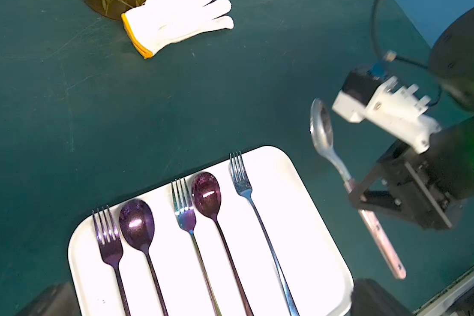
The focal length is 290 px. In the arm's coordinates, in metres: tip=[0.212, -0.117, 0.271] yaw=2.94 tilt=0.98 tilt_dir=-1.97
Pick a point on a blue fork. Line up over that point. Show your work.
Blue fork: pixel (241, 181)
Spot straight below the gripper: (149, 283)
Gap right in the image ≈ 0.113 m
Gap up in the image ≈ 0.113 m
Image right, in the arm's axes = (cos(yaw), sin(yaw)) = (cos(2.94), sin(2.94)) = (-0.980, 0.200)
Image up, in the arm's axes = (-sin(yaw), cos(yaw)) = (-0.200, -0.980)
Move = gap right * image right + gap up * image up = 0.113 * (-0.980, 0.200) + 0.113 * (-0.200, -0.980) = (-0.133, -0.088) m
New position = tip + move = (0.212, -0.117) + (-0.133, -0.088) = (0.079, -0.205) m
Distance to move = sqrt((-0.133)^2 + (-0.088)^2) = 0.159 m
Already lined up (within 0.02 m)? 0.159 >= 0.02, so no
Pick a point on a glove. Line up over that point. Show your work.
Glove: pixel (177, 15)
Spot straight below the gripper: (149, 283)
Gap right in the image ≈ 0.008 m
Gap up in the image ≈ 0.351 m
Image right, in the arm's axes = (cos(yaw), sin(yaw)) = (cos(2.94), sin(2.94)) = (-0.980, 0.200)
Image up, in the arm's axes = (-sin(yaw), cos(yaw)) = (-0.200, -0.980)
Move = gap right * image right + gap up * image up = 0.008 * (-0.980, 0.200) + 0.351 * (-0.200, -0.980) = (-0.078, -0.342) m
New position = tip + move = (0.212, -0.117) + (-0.078, -0.342) = (0.134, -0.459) m
Distance to move = sqrt((-0.078)^2 + (-0.342)^2) = 0.351 m
Already lined up (within 0.02 m)? 0.351 >= 0.02, so no
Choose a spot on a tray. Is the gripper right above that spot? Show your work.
Tray: pixel (310, 245)
Spot straight below the gripper: (149, 283)
Gap right in the image ≈ 0.208 m
Gap up in the image ≈ 0.040 m
Image right, in the arm's axes = (cos(yaw), sin(yaw)) = (cos(2.94), sin(2.94)) = (-0.980, 0.200)
Image up, in the arm's axes = (-sin(yaw), cos(yaw)) = (-0.200, -0.980)
Move = gap right * image right + gap up * image up = 0.208 * (-0.980, 0.200) + 0.040 * (-0.200, -0.980) = (-0.212, 0.002) m
New position = tip + move = (0.212, -0.117) + (-0.212, 0.002) = (0.000, -0.115) m
Distance to move = sqrt((-0.212)^2 + 0.002^2) = 0.212 m
Lined up (within 0.02 m)? 0.212 >= 0.02, so no
